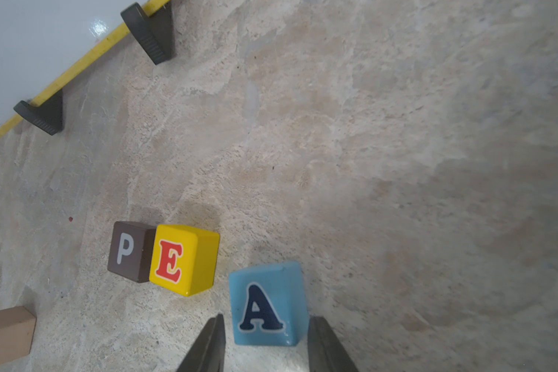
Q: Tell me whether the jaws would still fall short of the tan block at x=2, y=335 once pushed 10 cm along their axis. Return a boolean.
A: False
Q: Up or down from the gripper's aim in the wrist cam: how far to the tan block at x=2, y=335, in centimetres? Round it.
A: 10 cm down.
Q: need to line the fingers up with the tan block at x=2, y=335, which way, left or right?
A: Left.
